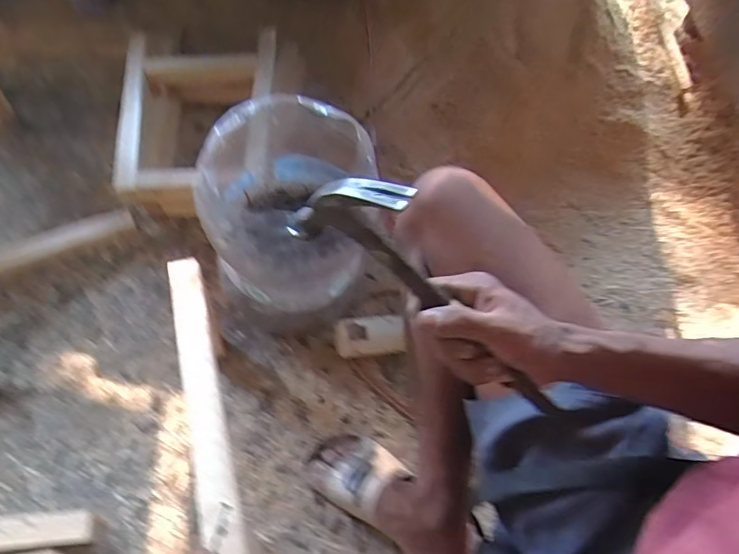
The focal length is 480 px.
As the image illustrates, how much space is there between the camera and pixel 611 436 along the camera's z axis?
45.1 cm

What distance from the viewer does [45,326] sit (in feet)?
2.46

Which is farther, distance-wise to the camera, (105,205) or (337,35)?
(337,35)

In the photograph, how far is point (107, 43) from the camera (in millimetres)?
1125

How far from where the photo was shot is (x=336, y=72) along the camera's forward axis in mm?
1309

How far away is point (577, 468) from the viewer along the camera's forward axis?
0.45 meters

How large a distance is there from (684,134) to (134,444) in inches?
49.96

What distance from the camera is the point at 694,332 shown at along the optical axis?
3.008 feet

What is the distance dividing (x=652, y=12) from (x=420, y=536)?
4.609 feet

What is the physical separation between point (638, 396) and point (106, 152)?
96.8 cm

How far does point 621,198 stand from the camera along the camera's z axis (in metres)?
1.05

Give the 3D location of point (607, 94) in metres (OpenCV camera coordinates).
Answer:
(0.503, -0.390, 1.078)

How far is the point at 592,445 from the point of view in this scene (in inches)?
17.81

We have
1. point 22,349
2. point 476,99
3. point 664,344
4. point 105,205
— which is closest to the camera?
point 664,344

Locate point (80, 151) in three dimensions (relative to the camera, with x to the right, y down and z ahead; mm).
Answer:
(-596, -259, 929)

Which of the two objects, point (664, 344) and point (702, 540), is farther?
point (664, 344)

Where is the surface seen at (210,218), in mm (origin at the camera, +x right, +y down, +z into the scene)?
(-193, -71, 561)

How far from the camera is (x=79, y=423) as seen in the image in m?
0.68

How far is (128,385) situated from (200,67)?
644 mm

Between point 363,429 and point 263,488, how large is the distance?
0.559ft

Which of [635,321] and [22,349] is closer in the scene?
[22,349]

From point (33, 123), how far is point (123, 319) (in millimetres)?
545

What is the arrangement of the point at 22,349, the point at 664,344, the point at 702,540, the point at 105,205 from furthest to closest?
the point at 105,205, the point at 22,349, the point at 664,344, the point at 702,540
